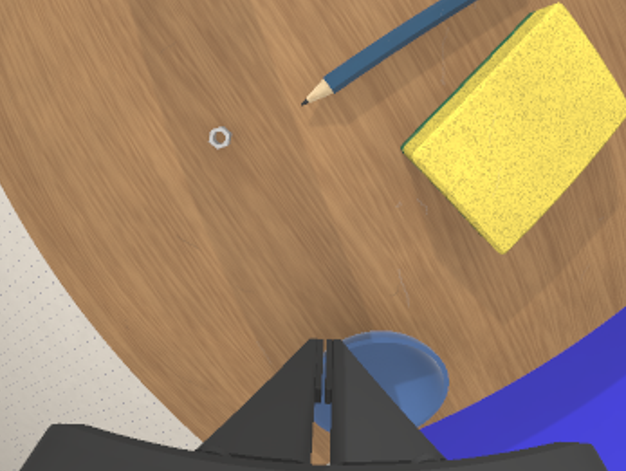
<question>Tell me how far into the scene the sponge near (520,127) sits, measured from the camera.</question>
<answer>approximately 14.5 centimeters</answer>
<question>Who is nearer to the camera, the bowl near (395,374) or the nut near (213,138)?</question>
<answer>the nut</answer>
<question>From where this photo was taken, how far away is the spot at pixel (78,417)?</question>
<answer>approximately 151.1 centimeters</answer>
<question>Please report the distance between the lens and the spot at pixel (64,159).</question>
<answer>approximately 18.8 centimeters</answer>
